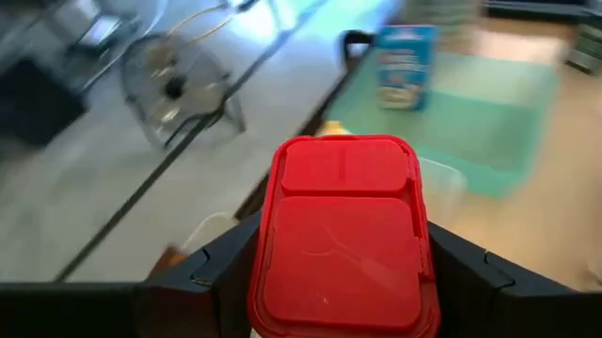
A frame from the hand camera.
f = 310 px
Input: Which of the spot at x=213, y=81 and the spot at x=542, y=264 is the camera farther from?
Output: the spot at x=213, y=81
Input: Which of the spot at x=303, y=50 and the spot at x=562, y=15 is the camera farther from?
Output: the spot at x=303, y=50
Input: Which of the spot at x=254, y=128 and the spot at x=178, y=236 is the camera farther from?
Output: the spot at x=254, y=128
Input: Tell me the distance from the viewpoint to the spot at x=59, y=212.
Output: roughly 5.8 ft
